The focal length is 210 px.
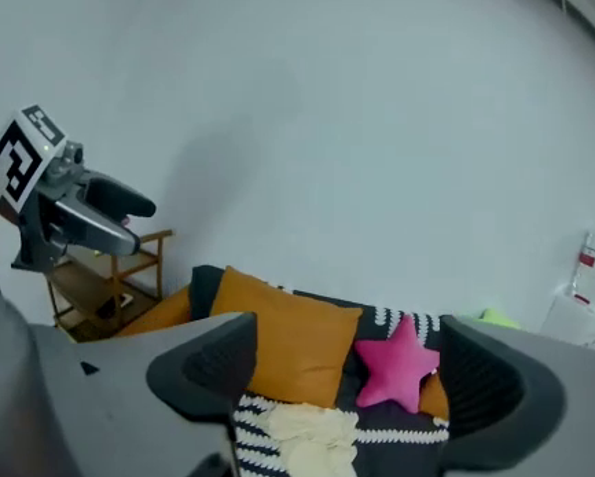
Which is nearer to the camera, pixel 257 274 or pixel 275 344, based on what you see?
pixel 275 344

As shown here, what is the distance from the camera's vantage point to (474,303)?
0.787 metres

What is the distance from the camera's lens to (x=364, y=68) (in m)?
0.642

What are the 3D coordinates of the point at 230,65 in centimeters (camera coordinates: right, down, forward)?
(-33.1, -73.7, 73.5)

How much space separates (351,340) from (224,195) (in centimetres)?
76.3

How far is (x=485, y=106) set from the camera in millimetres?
564

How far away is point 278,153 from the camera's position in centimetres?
78.7

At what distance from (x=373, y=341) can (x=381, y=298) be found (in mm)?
187

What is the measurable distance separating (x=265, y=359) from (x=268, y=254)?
1.318 feet

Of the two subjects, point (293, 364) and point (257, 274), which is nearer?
point (293, 364)

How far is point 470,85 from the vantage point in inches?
21.94

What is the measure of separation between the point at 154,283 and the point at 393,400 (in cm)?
116.3

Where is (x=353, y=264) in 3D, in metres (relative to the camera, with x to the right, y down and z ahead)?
(0.230, 0.112, 0.838)

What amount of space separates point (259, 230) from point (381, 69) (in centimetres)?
84.1

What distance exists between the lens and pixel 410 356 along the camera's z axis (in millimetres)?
670

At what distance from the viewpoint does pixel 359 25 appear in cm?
59.2

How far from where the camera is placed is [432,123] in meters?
0.642

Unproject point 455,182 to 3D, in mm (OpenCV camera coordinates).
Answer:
(649, -227, 680)

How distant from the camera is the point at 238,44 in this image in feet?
2.315

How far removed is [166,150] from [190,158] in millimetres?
147

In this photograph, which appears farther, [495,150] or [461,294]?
[461,294]
